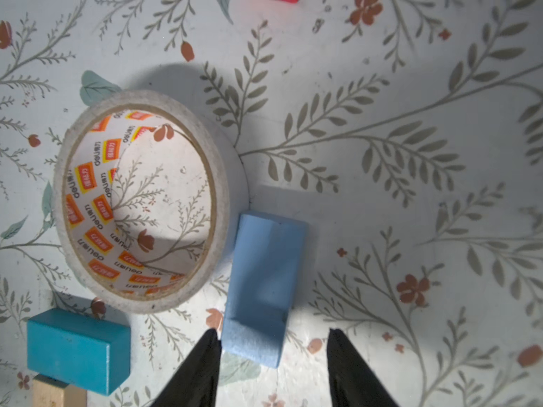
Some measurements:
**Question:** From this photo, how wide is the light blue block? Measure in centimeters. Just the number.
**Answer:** 2.9

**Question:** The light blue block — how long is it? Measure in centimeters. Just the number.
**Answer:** 6.2

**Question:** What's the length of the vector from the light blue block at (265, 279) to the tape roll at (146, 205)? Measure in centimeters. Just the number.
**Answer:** 8.0

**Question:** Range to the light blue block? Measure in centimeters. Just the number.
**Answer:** 10.2

